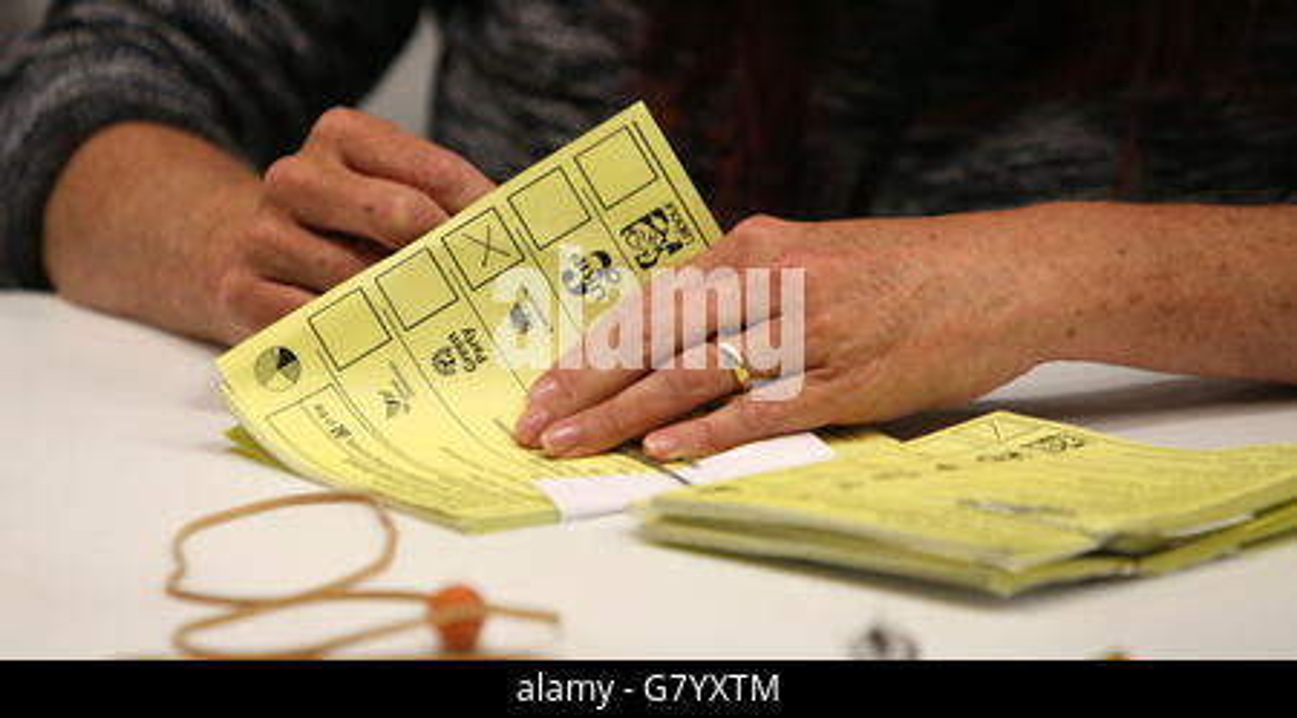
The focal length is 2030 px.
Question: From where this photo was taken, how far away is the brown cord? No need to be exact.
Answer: About 54 centimeters.

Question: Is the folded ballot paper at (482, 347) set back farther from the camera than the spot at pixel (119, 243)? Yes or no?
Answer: No.

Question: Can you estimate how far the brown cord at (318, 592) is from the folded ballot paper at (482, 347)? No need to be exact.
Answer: About 16 centimeters.

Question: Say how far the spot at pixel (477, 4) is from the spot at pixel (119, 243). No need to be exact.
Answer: About 26 centimeters.

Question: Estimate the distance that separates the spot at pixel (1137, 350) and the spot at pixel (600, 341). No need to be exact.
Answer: About 19 centimeters.

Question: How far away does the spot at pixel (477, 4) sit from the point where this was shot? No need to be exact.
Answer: About 103 centimeters.

